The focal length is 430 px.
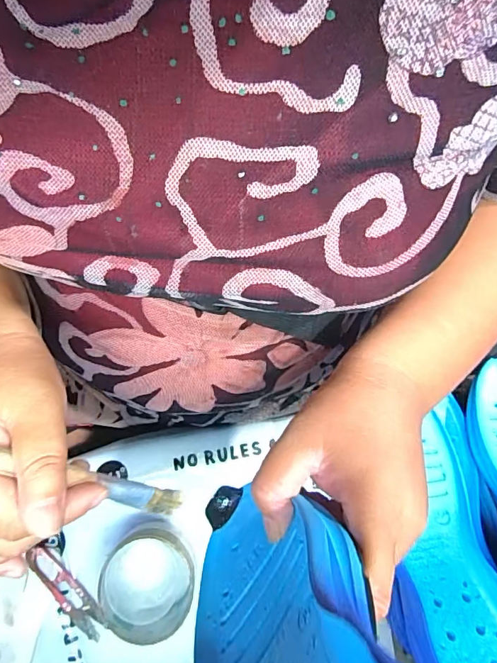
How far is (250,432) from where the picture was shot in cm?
46.9

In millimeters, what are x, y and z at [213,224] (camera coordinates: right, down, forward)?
(-16, -48, 187)

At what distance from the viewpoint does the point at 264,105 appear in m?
0.163

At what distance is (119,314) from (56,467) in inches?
4.71

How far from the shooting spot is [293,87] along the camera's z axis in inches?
6.22

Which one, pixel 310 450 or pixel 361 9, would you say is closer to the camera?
pixel 361 9

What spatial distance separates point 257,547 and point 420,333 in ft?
0.496

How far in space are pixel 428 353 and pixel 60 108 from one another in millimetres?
228

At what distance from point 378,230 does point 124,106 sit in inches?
4.71

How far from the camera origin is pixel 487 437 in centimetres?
42.8

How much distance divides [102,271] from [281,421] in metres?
0.312

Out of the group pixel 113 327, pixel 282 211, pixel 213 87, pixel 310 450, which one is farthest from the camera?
pixel 113 327

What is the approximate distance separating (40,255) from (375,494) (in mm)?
202

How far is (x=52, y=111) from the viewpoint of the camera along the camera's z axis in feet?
0.538

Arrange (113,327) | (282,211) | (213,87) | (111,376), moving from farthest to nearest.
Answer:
(111,376) > (113,327) > (282,211) > (213,87)

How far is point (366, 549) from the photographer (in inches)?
7.79

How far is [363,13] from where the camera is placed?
0.467 feet

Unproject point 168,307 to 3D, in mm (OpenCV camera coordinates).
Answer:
(-54, -17, 281)

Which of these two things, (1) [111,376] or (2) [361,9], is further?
(1) [111,376]

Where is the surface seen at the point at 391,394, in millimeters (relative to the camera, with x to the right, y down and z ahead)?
(75, 32, 244)

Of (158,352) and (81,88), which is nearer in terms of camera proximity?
(81,88)

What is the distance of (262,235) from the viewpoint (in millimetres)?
190

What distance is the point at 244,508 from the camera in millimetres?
279
